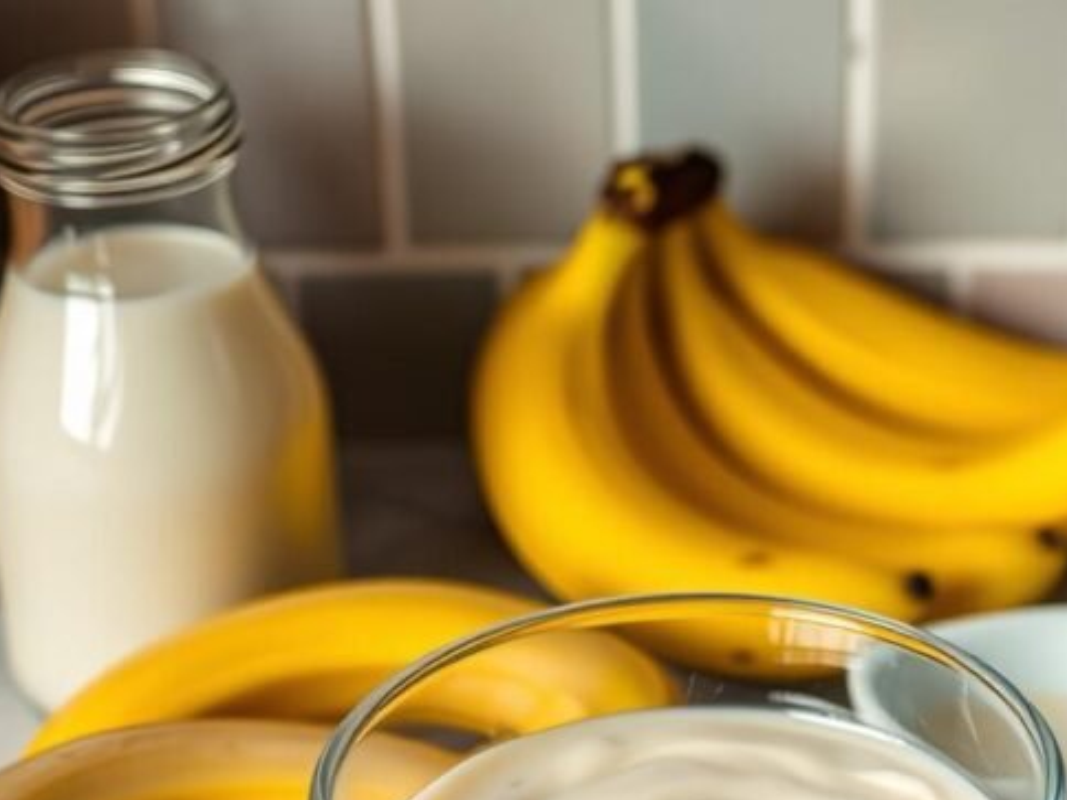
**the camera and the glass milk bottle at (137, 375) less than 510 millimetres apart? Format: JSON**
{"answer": false}

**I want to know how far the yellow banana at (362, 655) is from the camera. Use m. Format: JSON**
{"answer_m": 1.104}

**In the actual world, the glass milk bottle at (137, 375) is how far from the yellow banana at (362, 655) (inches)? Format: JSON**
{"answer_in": 4.0}

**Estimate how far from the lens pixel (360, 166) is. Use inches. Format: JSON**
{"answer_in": 48.5}

